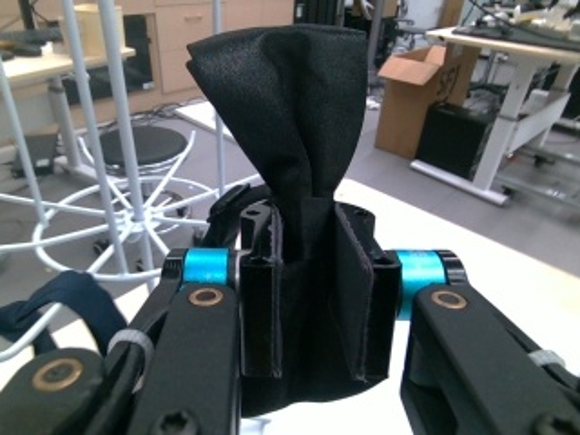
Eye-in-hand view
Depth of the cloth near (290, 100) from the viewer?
0.082 meters.
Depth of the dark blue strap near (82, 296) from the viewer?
0.154 meters.
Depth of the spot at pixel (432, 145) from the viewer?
2.131 meters.
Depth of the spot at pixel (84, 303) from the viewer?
0.154 meters.
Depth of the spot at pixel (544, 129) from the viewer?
2.331 meters.
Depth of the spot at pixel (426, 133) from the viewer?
2.127 meters.
